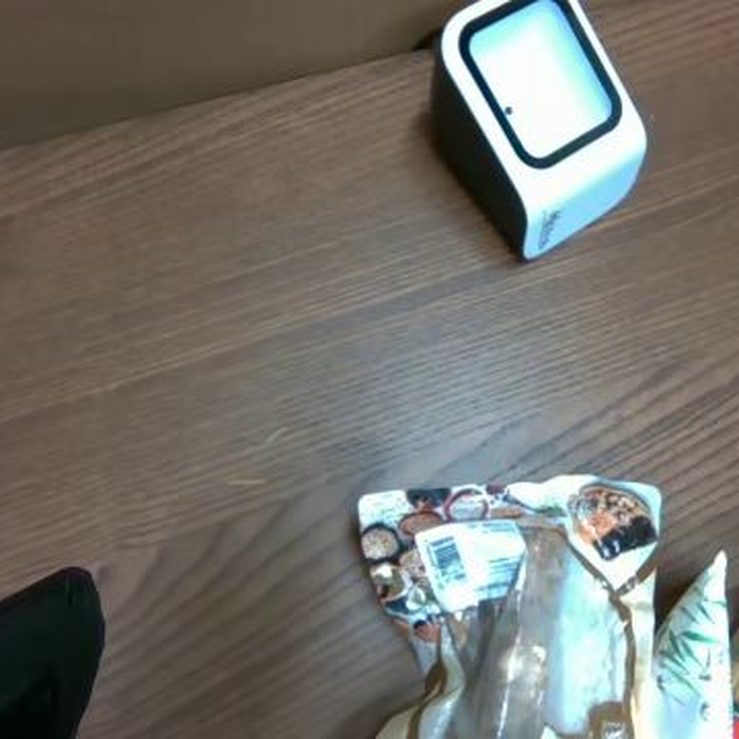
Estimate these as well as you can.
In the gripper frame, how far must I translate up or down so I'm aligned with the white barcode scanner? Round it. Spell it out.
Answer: Up by four centimetres.
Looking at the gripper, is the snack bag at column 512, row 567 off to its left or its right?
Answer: Right.
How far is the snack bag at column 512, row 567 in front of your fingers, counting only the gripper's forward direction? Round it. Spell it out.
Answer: Seventeen centimetres.
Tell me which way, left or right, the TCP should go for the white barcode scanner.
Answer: Right.
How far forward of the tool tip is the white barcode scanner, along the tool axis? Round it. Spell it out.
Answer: Thirty centimetres.
